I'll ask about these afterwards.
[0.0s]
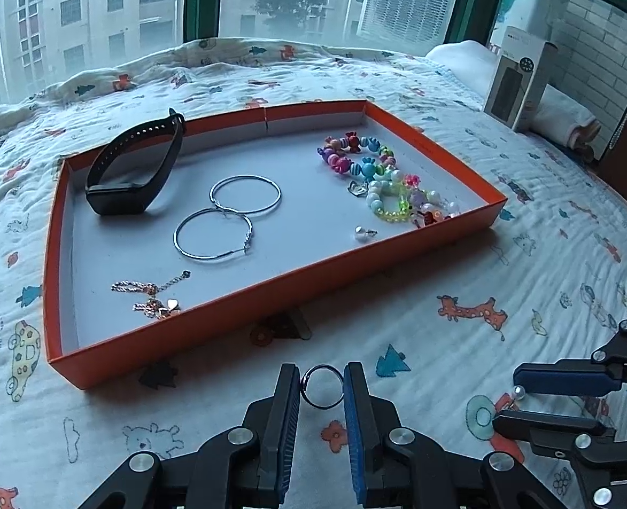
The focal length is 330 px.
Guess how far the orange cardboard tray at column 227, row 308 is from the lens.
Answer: roughly 13.4 centimeters
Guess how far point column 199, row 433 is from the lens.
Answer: roughly 11.5 centimeters
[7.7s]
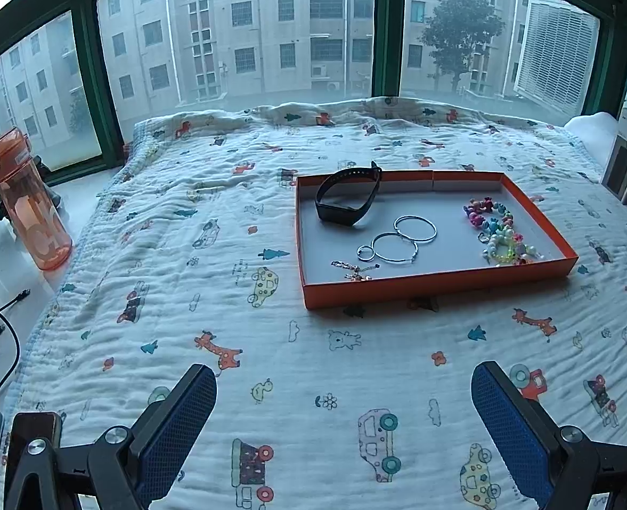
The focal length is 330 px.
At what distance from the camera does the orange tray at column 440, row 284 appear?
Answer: roughly 27.6 centimeters
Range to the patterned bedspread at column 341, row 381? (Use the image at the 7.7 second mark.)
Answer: roughly 23.1 centimeters
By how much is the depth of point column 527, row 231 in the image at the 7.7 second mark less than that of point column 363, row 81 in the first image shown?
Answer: 11.3 centimeters
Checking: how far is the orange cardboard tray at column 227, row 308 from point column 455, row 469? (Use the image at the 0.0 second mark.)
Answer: roughly 10.5 centimeters
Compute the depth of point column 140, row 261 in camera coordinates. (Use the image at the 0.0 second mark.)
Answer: roughly 17.5 centimeters
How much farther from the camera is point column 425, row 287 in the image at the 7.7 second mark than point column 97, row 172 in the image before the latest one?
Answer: 7.2 centimeters
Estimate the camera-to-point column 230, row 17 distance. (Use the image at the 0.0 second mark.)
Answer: roughly 43.1 centimeters
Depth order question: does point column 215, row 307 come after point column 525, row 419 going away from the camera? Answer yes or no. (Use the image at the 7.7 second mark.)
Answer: yes
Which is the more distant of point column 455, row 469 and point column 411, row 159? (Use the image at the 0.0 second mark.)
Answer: point column 411, row 159
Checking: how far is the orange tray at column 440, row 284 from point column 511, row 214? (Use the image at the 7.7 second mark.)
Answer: roughly 17.4 centimeters
